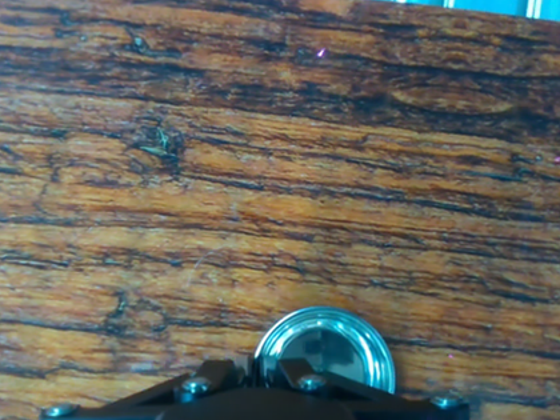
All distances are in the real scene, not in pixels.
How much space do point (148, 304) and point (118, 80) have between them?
10.1cm

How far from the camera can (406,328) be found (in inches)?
10.85

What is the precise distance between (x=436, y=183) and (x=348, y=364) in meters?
0.091

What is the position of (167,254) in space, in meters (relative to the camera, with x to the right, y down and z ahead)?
(-0.051, 0.020, 0.269)

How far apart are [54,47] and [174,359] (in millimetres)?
149

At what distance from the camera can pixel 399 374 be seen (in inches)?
10.84

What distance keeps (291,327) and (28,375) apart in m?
0.120

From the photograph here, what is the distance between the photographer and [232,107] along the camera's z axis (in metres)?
0.271

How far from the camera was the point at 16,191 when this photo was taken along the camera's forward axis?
266mm

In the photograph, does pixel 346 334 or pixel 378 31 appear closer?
pixel 346 334

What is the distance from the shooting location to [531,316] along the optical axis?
27.9 centimetres

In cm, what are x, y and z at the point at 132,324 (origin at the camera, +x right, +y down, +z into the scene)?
(-6.6, 5.1, 26.8)

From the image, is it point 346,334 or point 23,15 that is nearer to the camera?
point 346,334

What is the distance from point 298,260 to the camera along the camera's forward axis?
27.3cm

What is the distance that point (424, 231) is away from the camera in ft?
0.906

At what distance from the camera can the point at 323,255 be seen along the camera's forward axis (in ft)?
0.897

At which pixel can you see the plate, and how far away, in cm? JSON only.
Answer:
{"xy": [327, 354], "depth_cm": 24.9}
